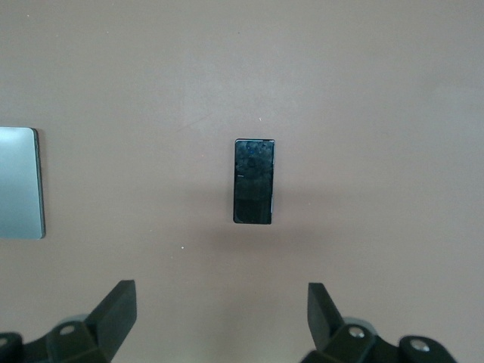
how far forward along the approach axis is the phone at (254, 153) relative to the finger tips
Answer in millimetres.
377mm
In the image from the wrist camera, what shift lines the gripper up on the phone at (254, 153)? Answer in millimetres.
right: 33mm, up: 70mm
